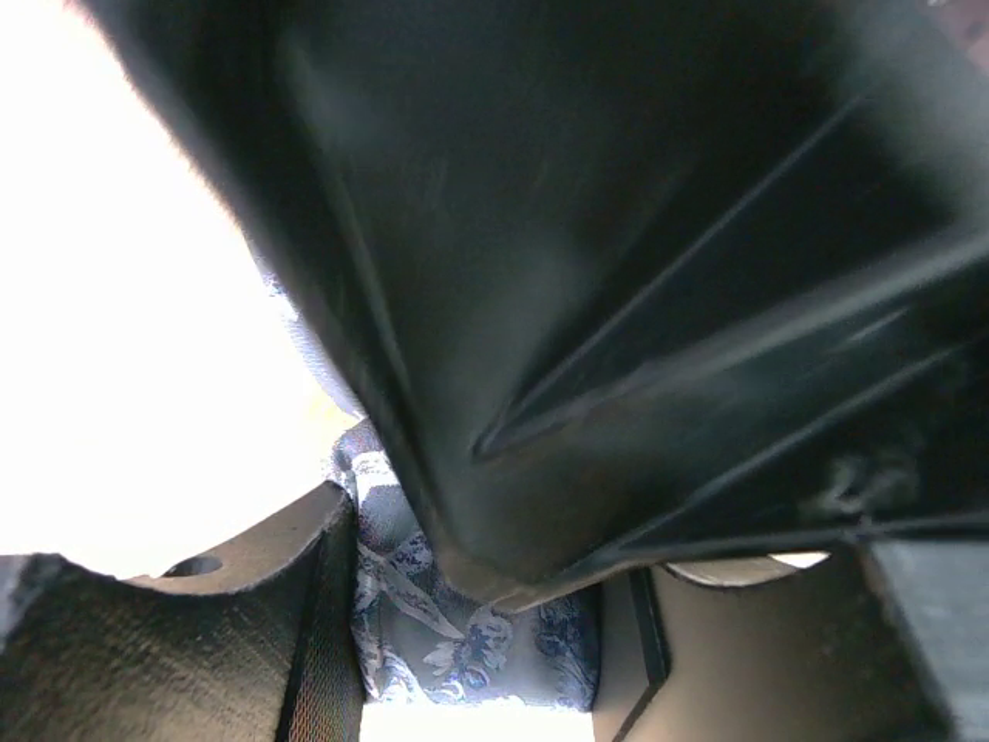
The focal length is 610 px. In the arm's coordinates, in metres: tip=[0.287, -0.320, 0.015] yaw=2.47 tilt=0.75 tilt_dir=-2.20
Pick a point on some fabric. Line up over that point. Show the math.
Fabric: pixel (435, 645)
Spot straight below the gripper: (482, 448)
Offset right in the picture ≈ -0.006 m
Offset up in the picture ≈ -0.024 m
Picture right, in the arm's axes = (cos(yaw), sin(yaw)) = (cos(2.47), sin(2.47)) = (-0.783, 0.622)
Picture up, in the arm's axes = (-sin(yaw), cos(yaw)) = (-0.622, -0.783)
Move = offset right × picture right + offset up × picture up = -0.006 × (-0.783, 0.622) + (-0.024) × (-0.622, -0.783) = (0.020, 0.015) m
Goal = tip + move = (0.287, -0.320) + (0.020, 0.015) = (0.307, -0.305) m
Length of the move = √(0.020² + 0.015²) = 0.025 m
Lined up already (within 0.02 m)? 0.025 ≥ 0.02, so no
